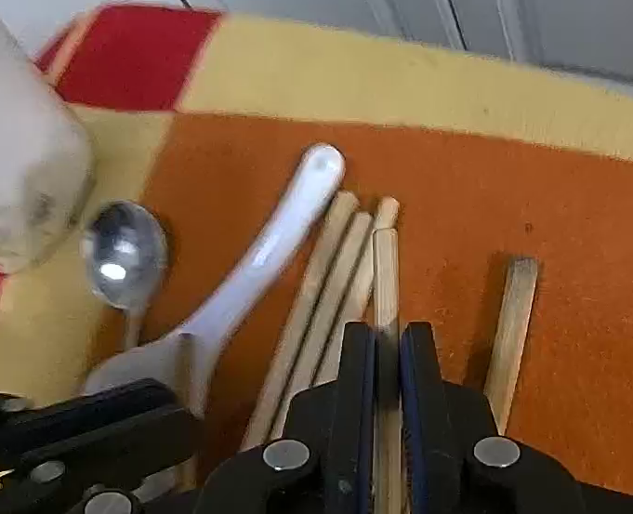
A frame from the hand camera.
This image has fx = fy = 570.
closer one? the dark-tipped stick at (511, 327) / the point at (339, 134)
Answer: I'd say the dark-tipped stick at (511, 327).
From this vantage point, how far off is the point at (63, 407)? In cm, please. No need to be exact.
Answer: 15 centimeters from the camera.
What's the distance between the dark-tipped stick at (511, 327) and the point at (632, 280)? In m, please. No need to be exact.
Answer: Looks like 0.04 meters.
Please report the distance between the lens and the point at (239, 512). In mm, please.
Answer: Close to 72 millimeters.
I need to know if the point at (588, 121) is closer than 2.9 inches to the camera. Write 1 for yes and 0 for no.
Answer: 0
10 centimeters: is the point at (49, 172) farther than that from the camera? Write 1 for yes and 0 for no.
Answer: 1
